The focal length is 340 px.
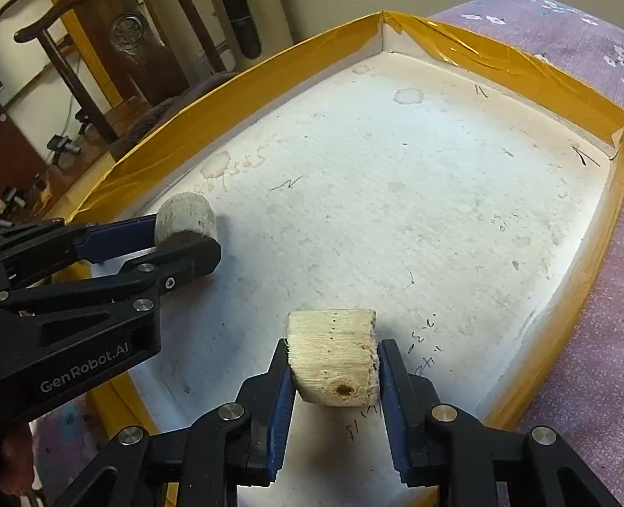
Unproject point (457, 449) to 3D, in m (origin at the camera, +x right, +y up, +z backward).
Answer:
(0.031, -0.043, -0.060)

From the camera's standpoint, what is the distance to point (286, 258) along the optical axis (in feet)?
0.551

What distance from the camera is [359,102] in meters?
0.226

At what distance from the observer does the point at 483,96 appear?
0.209 m

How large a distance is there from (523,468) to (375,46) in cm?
31.3

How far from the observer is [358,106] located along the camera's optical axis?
0.224 m

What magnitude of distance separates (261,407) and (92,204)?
168 millimetres

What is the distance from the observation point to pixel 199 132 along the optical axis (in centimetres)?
20.9

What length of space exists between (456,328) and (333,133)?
0.146 meters

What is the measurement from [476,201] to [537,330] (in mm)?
76

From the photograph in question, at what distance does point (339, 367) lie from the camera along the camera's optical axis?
0.098 meters

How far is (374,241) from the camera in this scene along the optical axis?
16.3cm

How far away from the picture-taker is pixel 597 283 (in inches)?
4.88

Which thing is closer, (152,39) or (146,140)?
(146,140)

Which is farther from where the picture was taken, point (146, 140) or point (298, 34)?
point (298, 34)

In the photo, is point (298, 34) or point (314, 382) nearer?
point (314, 382)

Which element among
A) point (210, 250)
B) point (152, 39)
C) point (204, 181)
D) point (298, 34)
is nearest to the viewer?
point (210, 250)

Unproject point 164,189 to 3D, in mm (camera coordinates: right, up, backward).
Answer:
(-102, 44, -214)

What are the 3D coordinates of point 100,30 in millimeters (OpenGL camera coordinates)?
(-517, 535, -553)

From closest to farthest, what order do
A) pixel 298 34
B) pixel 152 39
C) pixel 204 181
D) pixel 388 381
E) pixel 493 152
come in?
pixel 388 381
pixel 493 152
pixel 204 181
pixel 152 39
pixel 298 34

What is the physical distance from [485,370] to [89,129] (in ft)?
6.406

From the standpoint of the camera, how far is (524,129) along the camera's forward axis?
0.610 feet

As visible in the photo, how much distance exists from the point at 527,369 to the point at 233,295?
5.23 inches
